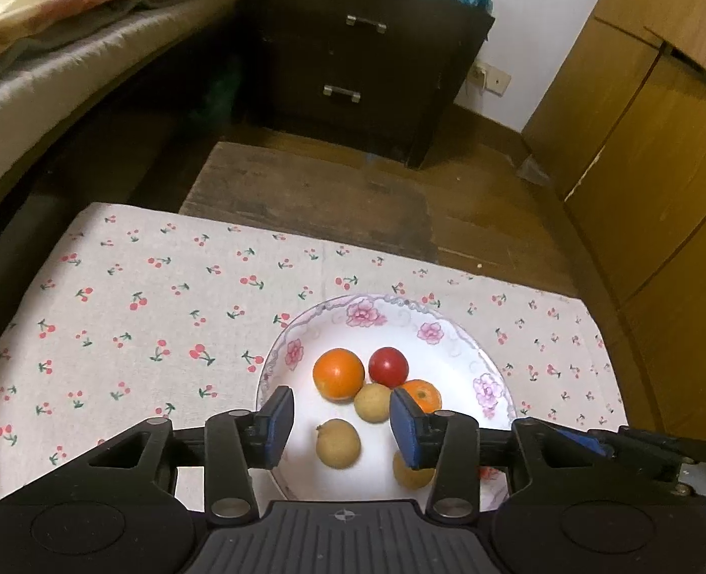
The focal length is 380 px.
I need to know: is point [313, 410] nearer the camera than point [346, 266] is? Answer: yes
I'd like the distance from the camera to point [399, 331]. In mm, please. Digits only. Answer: 293
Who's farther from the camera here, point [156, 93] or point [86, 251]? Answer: point [156, 93]
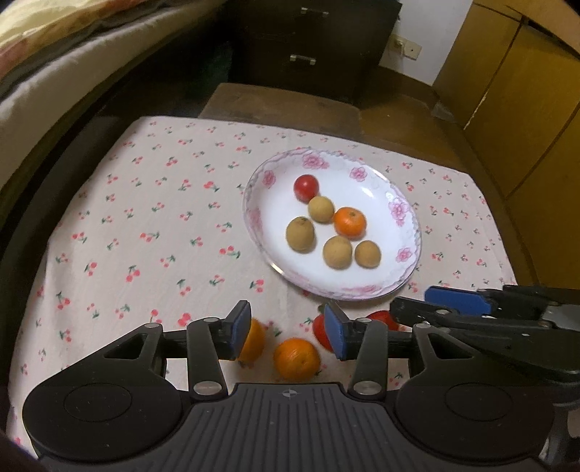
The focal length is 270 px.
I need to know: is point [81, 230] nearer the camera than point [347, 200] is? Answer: yes
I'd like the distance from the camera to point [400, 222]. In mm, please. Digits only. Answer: 287
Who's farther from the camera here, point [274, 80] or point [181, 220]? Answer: point [274, 80]
